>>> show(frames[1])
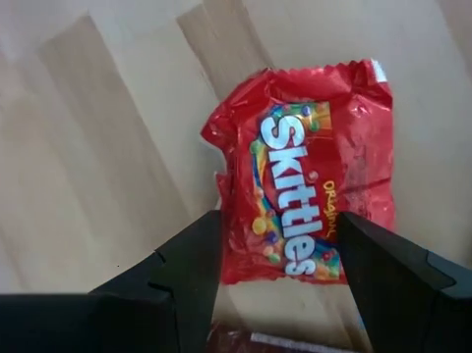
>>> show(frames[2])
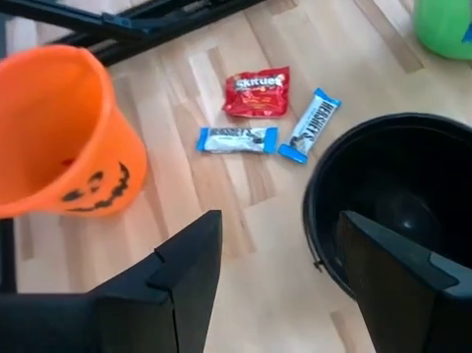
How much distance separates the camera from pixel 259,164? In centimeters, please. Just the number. 36.9
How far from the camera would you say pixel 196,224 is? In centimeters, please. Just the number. 9.4
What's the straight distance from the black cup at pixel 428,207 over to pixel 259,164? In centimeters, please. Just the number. 18.3
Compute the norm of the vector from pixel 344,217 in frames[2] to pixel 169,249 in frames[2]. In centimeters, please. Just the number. 5.5
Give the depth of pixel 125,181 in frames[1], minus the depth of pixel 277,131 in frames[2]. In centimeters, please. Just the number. -24.0
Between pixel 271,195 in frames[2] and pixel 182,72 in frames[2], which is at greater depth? pixel 182,72 in frames[2]
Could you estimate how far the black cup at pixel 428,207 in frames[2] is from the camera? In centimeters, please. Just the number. 30.6
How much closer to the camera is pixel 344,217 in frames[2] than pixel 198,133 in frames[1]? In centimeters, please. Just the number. 2.5
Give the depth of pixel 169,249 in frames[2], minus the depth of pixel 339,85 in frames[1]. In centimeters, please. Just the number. -2.6
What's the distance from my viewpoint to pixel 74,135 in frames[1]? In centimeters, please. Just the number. 13.8
